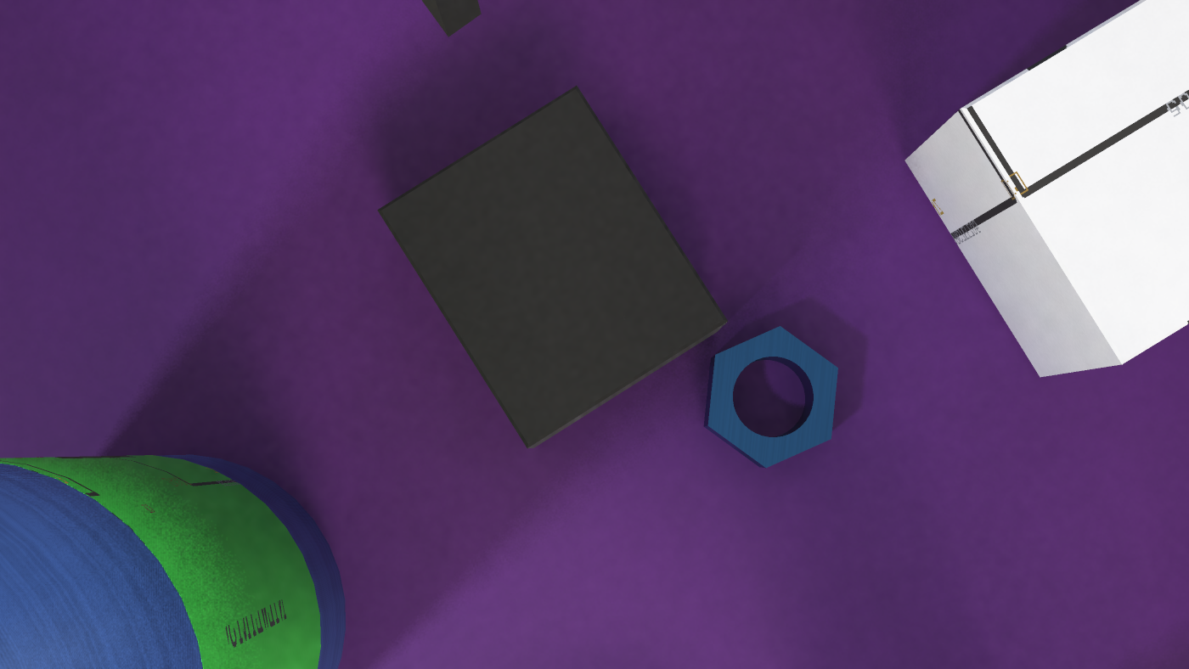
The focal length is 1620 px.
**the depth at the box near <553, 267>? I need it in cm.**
39.8

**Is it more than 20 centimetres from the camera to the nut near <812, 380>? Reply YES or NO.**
YES

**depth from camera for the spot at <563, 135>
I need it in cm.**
40.1

